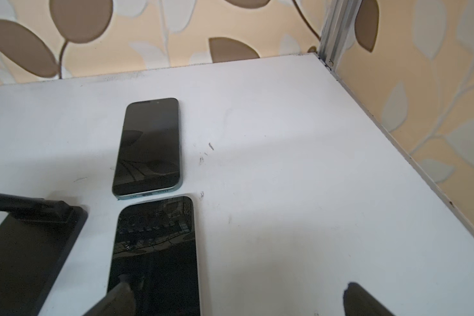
Query: How far is the flat phone at (156,277) displaced sideways from the gripper fingers (mm)? Leave out the unit. Positive means left.
Result: 67
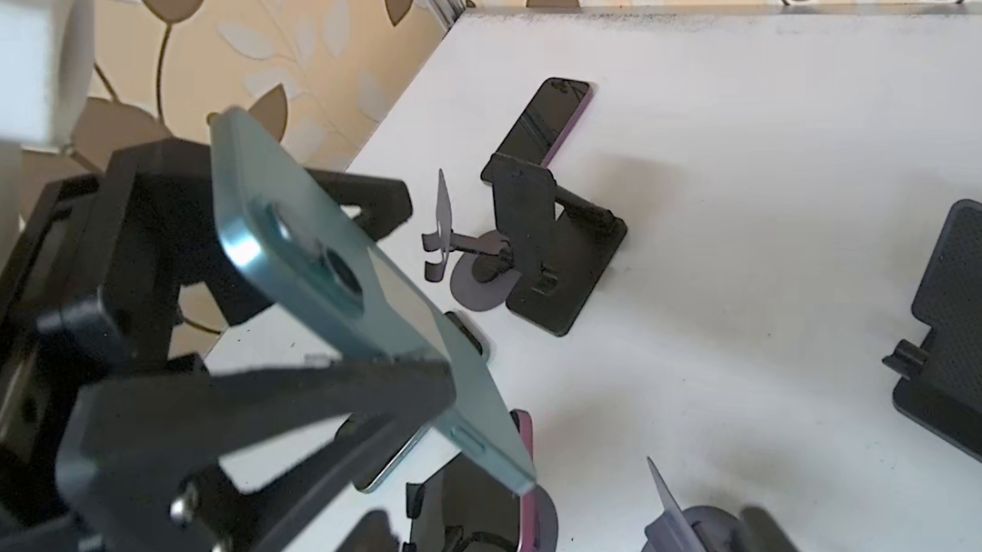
Query: How far is the teal phone at (351,304) displaced sideways from the gripper fingers (mm)? Leave out the unit. Count left as positive.
Result: 51
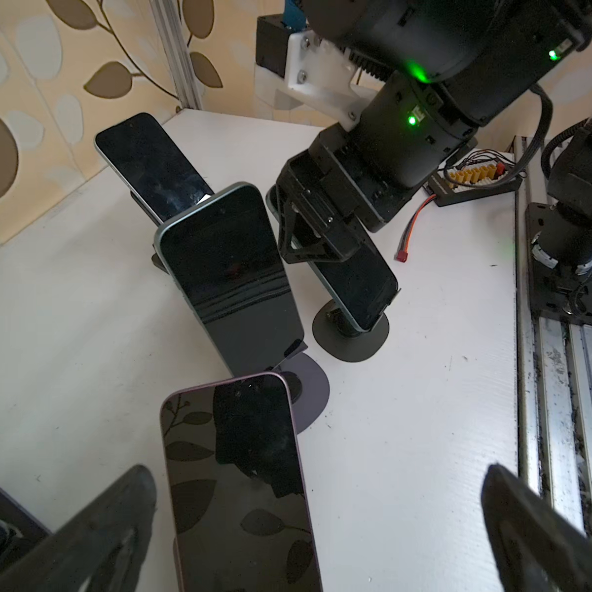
Query: How far is the purple phone displaced sideways from the gripper fingers (mm)? Leave out the unit. Positive means left.
Result: 44
